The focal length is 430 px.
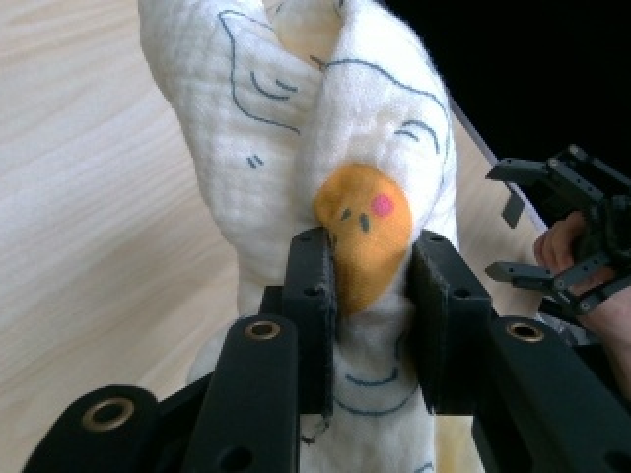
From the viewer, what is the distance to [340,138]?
9.6cm

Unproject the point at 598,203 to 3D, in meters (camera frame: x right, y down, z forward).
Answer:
(0.216, -0.025, 0.317)

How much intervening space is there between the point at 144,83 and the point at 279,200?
0.705 ft

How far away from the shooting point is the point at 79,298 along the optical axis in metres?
0.219

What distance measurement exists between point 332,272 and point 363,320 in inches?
0.48

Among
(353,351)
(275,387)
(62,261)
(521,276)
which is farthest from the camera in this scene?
(521,276)

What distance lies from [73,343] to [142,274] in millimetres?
47

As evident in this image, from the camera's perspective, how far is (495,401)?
0.071m

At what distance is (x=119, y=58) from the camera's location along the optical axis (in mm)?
270

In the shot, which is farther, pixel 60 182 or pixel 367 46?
pixel 60 182

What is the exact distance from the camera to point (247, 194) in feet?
0.343

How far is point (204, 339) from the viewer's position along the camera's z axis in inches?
9.65

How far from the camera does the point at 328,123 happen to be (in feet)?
0.313

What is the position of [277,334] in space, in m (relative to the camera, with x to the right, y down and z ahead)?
(-0.006, 0.016, 0.071)

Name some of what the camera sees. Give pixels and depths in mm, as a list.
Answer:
- cloth (306, 127): 101 mm

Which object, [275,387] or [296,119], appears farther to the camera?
[296,119]

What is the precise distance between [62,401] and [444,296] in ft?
0.661

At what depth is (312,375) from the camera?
80 mm
